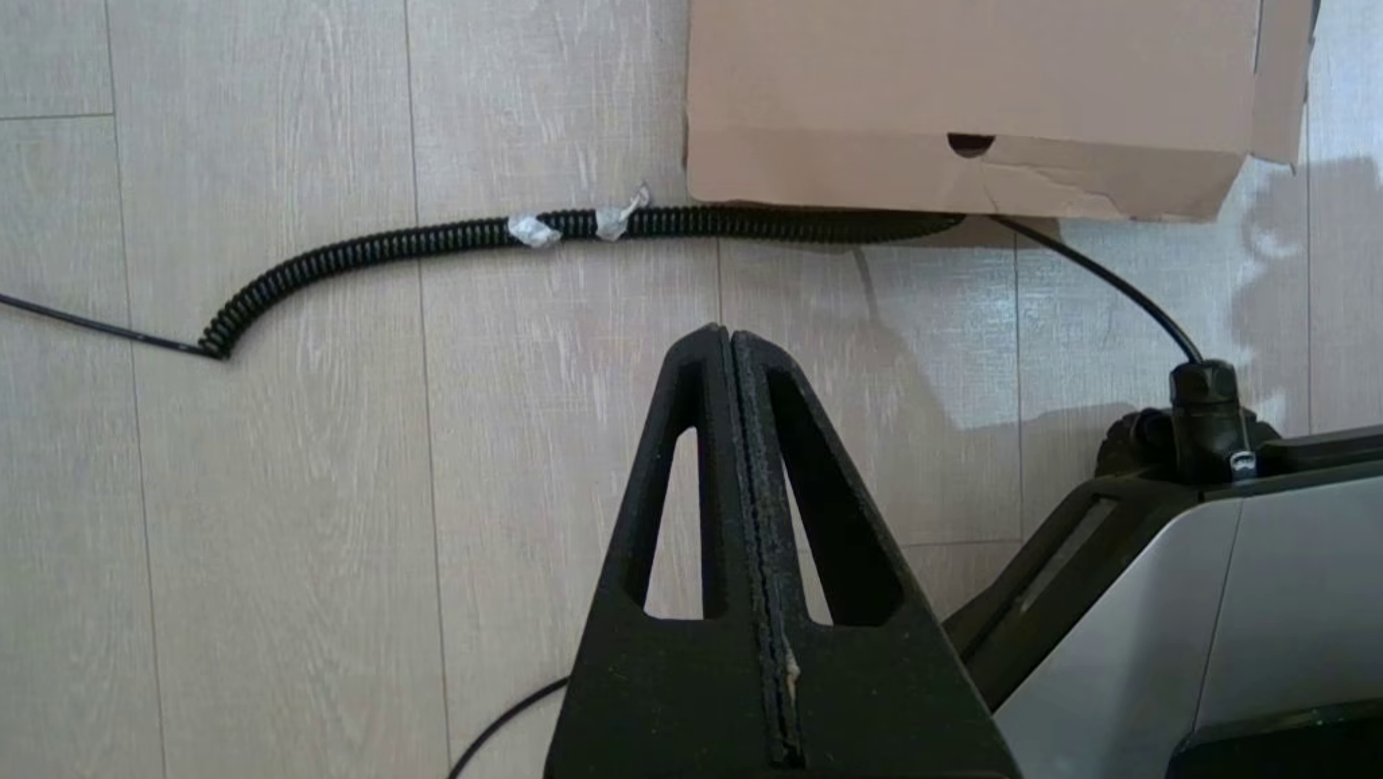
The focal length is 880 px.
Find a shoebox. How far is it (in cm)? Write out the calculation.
Position in the image: (975, 34)
Edges: (688, 60), (1308, 60)
Apparent span = 1308 − 688 = 620 px
Real span ≈ 35.1 cm
Distance = focal length × real span / apparent span = 880 × 35.1 / 620 = 49.8 cm
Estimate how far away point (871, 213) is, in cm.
56.3
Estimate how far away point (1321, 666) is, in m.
0.365
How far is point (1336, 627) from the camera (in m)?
0.363
